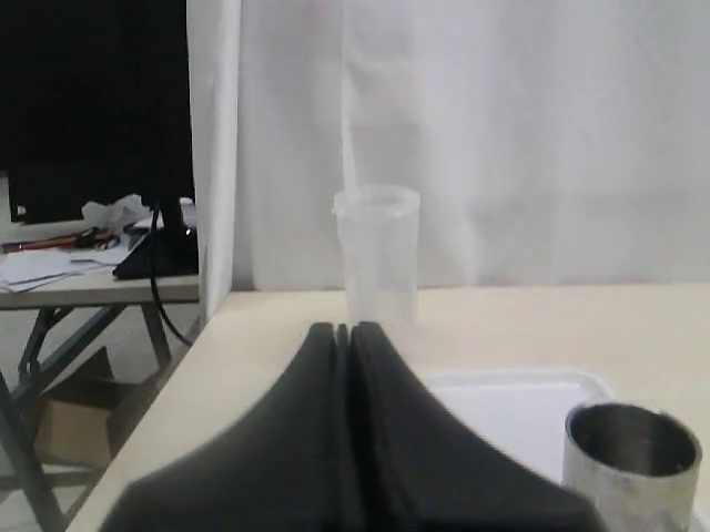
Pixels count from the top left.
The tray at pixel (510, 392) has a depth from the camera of 19.3 inches.
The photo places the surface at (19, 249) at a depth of 38.6 inches.
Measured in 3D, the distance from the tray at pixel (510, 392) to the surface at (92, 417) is 43.8 inches.
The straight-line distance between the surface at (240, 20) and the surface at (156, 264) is 15.4 inches.
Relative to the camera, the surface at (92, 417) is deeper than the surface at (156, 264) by 18.1 inches.
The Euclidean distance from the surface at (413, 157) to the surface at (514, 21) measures 7.0 inches.
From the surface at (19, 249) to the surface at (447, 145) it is 31.2 inches.
